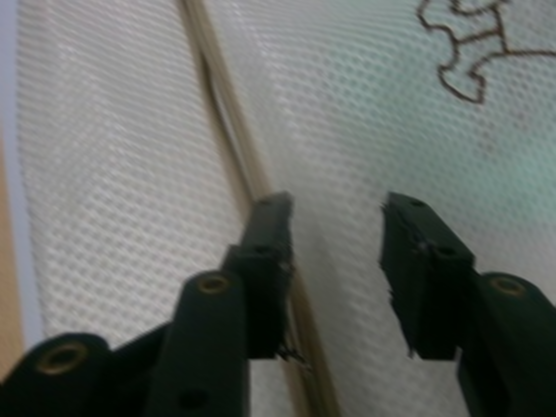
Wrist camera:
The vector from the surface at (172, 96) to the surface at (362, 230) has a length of 10.0 cm.
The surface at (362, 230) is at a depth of 13.9 cm.
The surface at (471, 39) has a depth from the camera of 13.8 cm.
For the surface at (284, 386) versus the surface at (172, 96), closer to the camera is the surface at (284, 386).
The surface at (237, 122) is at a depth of 16.0 cm.
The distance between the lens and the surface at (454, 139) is 14.0 cm.
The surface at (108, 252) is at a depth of 15.0 cm.
